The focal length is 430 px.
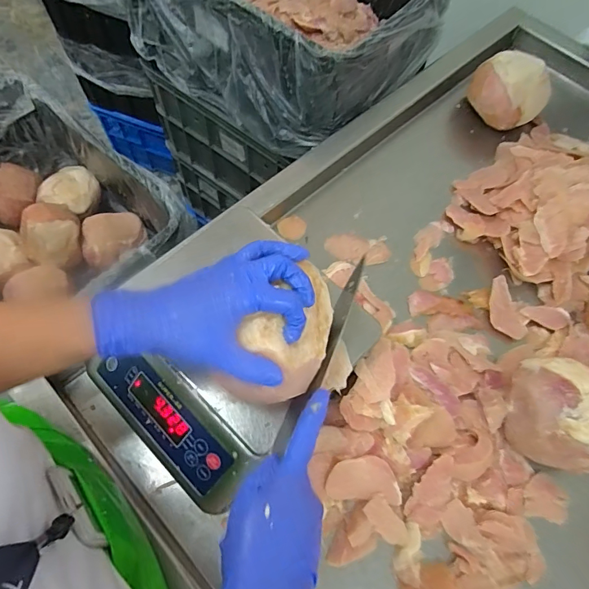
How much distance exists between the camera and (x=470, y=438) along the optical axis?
506 millimetres

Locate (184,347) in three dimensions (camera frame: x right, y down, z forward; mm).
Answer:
(-83, 41, 329)

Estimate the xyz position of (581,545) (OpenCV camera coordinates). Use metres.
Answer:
(0.326, 0.285, 0.491)

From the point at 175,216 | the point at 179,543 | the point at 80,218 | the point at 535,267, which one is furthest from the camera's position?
the point at 80,218

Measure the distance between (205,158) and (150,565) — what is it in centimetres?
86.9

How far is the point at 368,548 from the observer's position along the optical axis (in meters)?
0.46

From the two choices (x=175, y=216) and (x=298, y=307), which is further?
(x=175, y=216)

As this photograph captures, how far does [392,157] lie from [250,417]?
487 millimetres

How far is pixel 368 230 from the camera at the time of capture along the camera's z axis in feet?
2.11

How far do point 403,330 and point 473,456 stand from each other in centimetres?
17.0

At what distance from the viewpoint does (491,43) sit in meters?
0.77

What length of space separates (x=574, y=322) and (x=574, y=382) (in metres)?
0.18

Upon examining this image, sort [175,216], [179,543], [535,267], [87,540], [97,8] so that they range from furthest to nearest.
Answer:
[97,8] → [175,216] → [535,267] → [179,543] → [87,540]

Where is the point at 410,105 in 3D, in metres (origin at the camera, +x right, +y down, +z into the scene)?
(0.187, -0.305, 0.698)

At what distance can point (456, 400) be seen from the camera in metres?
0.51

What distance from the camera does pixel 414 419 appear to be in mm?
469

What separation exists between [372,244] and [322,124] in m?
0.21

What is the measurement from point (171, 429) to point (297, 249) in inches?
9.47

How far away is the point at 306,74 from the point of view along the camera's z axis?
0.60 metres

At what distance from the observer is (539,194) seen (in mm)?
606

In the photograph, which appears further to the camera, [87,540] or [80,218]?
[80,218]

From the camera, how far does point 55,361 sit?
316mm

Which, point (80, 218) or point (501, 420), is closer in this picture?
point (501, 420)
